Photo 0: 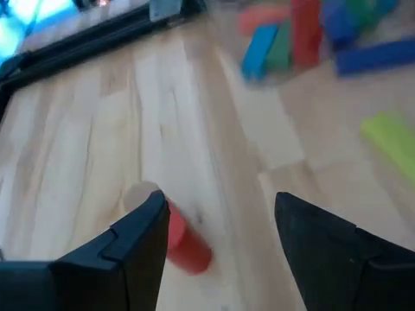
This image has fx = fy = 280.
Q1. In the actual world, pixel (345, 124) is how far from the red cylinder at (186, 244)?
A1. around 17.8 centimetres

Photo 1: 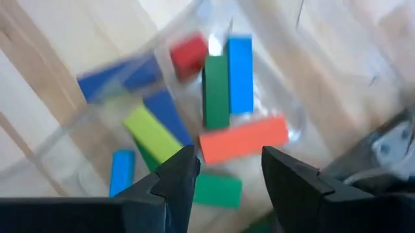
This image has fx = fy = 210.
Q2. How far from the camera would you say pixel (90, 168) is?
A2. around 21.5 centimetres

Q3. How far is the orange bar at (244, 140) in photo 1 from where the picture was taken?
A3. around 21.7 centimetres

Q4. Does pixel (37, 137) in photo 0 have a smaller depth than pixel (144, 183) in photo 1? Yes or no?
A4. no

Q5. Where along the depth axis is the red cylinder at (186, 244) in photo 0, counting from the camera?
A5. around 18.5 centimetres

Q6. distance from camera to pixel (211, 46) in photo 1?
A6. around 22.4 centimetres

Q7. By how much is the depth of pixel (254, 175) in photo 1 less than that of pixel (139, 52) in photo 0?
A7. 18.7 centimetres

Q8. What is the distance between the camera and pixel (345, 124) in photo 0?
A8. around 25.5 centimetres

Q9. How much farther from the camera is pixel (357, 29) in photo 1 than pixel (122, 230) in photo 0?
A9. 17.2 centimetres

